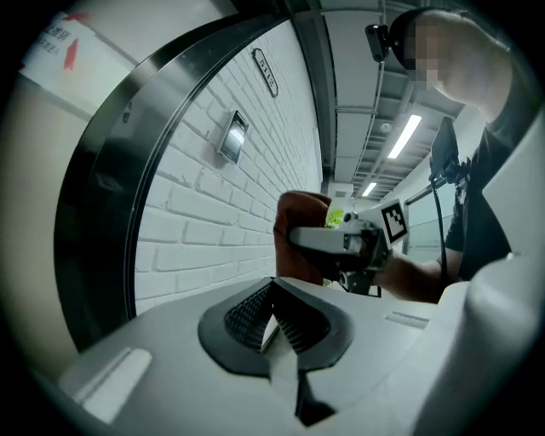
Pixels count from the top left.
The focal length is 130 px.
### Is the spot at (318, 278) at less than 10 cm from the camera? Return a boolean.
False

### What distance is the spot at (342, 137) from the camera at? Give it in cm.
Looks like 208.9 cm.

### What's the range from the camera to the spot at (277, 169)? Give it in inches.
Maybe 27.3 in.

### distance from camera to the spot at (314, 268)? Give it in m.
Estimated at 0.174 m.

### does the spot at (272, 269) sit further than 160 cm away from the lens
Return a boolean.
False

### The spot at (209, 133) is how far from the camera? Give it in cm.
It's about 27.6 cm away.

